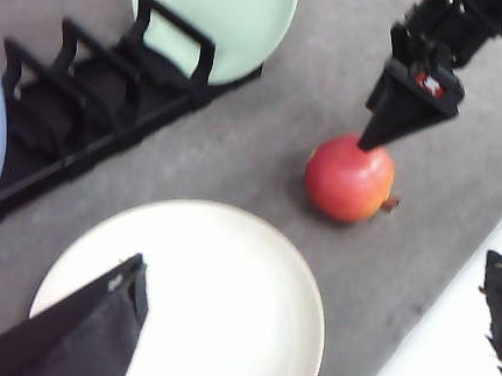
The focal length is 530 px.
Horizontally in the photo, is the path from the pomegranate at (350, 179) to the black rack at (85, 110) to the right or to the left?
left

Image question: is the white plate at (230, 348) up or down from the black rack at (85, 110)?
down

In the image, is the black rack at (85, 110) up or down from the pomegranate at (350, 179)?
up

To end up at the black rack at (85, 110), should the white plate at (230, 348) be nudged left or right?
left

In the robot's view, is the pomegranate at (350, 179) narrower than 10 cm? Write 1 for yes and 0 for no.
1

